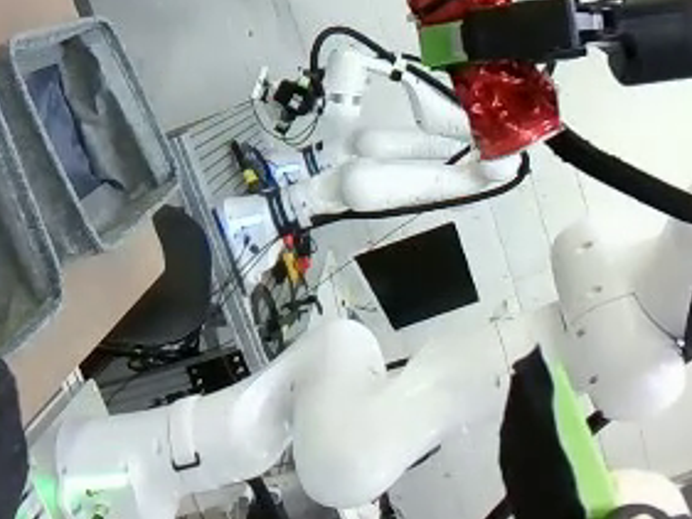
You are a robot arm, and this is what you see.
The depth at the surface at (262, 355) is 212 cm.
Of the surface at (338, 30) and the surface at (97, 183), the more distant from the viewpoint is the surface at (338, 30).
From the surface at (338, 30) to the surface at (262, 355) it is 78 cm.
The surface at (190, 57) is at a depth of 359 cm.
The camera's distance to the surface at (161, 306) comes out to 169 cm.
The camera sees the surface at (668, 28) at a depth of 46 cm.
